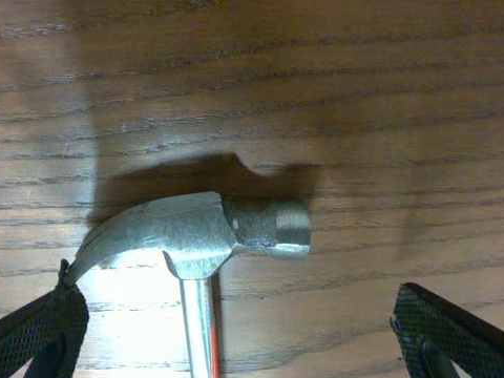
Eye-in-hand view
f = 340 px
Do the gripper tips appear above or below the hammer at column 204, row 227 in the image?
below
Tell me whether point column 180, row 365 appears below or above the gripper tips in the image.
below
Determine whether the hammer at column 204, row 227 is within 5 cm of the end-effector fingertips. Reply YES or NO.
YES
